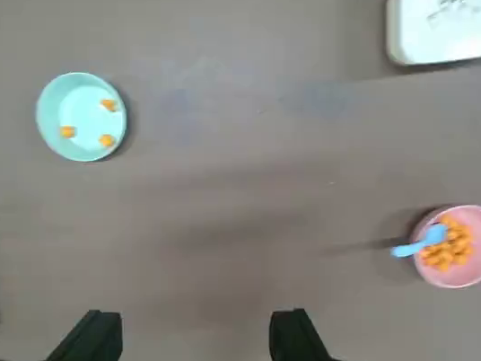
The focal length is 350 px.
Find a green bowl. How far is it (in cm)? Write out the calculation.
Position in the image: (52, 125)
Edge pixels: (81, 73), (81, 161)
Size in the image = 161 - 73 = 88 px
Real size: about 12.1 cm
Distance = focal length * real size / size in the image = 350 * 12.1 / 88 = 48.1 cm
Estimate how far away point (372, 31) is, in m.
0.501
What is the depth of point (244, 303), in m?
0.602
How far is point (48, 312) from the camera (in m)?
0.595
